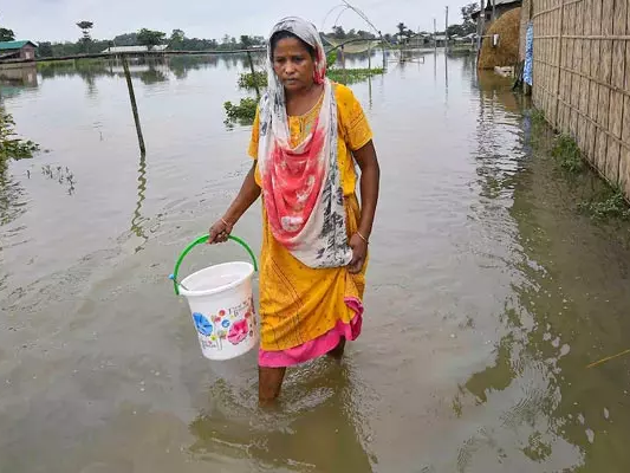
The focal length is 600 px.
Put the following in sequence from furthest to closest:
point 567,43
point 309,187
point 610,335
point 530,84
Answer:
point 530,84 > point 567,43 > point 610,335 > point 309,187

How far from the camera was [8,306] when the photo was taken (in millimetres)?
4021

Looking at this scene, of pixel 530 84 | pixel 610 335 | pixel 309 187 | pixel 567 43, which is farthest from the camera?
pixel 530 84

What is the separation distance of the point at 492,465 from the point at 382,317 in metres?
1.41

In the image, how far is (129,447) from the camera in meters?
2.60

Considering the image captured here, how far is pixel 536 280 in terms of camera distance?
399 cm

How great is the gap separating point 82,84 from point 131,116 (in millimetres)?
15000

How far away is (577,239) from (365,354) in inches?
90.3

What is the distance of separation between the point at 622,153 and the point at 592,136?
124cm

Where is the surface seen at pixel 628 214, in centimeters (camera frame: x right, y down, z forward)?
(254, -18, 495)

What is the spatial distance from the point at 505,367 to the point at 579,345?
0.45m

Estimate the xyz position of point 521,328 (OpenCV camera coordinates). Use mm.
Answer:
(1160, 514, 3415)

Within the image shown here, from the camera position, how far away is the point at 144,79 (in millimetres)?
29940

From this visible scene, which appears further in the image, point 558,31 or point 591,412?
point 558,31

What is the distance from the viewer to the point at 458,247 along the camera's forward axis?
15.5 ft

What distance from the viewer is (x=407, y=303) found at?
385cm

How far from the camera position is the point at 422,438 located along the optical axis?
101 inches

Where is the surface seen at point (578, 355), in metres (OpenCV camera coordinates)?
(1.33, 0.60, 3.08)

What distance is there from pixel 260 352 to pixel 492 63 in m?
22.7

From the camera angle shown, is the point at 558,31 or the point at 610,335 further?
the point at 558,31

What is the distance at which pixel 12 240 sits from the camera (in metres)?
5.36

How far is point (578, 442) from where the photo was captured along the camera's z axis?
2444 mm

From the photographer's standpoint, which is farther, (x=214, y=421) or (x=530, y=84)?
(x=530, y=84)
